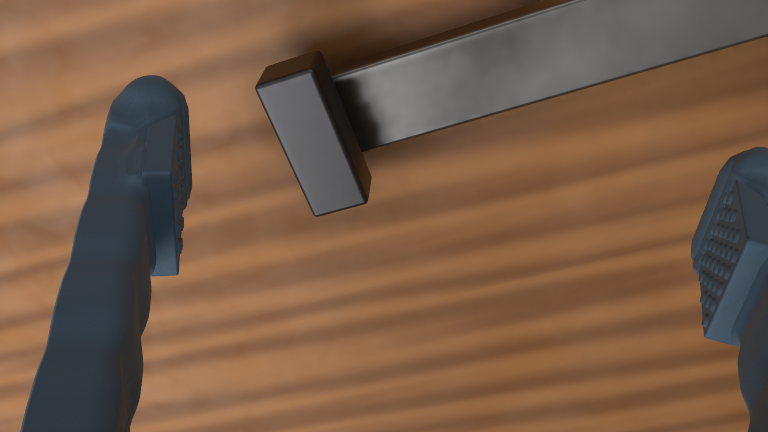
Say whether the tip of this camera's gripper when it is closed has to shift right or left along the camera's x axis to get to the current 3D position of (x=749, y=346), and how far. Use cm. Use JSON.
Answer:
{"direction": "right", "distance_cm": 5.2}

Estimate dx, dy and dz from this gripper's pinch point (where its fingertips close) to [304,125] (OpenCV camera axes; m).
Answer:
(-0.045, -0.022, 0.092)

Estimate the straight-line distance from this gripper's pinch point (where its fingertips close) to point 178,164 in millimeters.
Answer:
64

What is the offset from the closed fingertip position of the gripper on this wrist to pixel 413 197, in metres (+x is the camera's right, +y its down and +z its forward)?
(-0.002, 0.003, 0.145)

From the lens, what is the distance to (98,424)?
0.088 m

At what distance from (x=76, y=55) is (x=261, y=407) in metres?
0.210

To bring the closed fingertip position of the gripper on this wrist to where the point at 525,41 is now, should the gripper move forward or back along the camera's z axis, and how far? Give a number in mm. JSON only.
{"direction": "forward", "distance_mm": 93}

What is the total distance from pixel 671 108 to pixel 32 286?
0.314 metres

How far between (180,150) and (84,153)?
0.187 metres

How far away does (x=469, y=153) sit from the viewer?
30.8 centimetres

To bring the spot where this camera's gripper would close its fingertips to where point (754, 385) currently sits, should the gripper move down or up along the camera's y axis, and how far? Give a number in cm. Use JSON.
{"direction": "down", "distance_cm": 4.2}

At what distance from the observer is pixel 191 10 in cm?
28.2

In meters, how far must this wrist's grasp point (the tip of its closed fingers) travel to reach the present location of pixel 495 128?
0.132

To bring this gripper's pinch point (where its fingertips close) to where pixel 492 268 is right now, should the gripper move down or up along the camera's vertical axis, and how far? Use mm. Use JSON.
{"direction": "down", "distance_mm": 37}

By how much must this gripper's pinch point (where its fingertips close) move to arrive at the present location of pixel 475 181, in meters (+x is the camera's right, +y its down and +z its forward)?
(0.025, -0.004, 0.139)

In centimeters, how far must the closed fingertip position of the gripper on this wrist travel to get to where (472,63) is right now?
11.0

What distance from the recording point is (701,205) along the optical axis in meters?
0.315

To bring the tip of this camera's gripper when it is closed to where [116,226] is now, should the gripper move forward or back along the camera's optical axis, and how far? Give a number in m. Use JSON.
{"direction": "back", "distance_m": 0.054}

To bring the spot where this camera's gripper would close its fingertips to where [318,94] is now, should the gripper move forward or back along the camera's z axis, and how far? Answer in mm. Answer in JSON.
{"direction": "forward", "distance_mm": 85}

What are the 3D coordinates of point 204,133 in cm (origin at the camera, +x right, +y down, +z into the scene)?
(-7.8, -3.6, 31.0)
